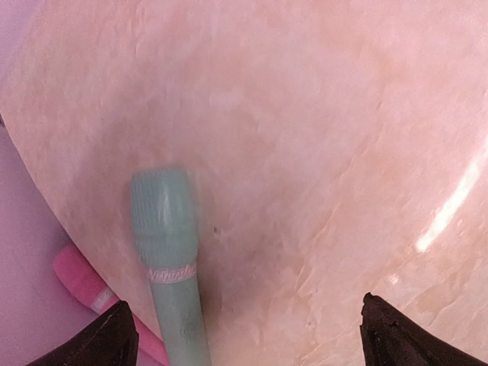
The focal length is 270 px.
**Suppose the pink microphone seen at x=73, y=270 gets nudged to the right in the picture; would it end up more centred? Return JSON.**
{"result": "yes"}

**If the robot turns its camera a little to the left, does the teal microphone seen at x=165, y=232 move toward the middle of the view? Return JSON.**
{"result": "yes"}

**From the viewpoint of someone looking back toward the camera, is the teal microphone seen at x=165, y=232 right of the pink microphone seen at x=73, y=270? Return JSON.**
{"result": "no"}

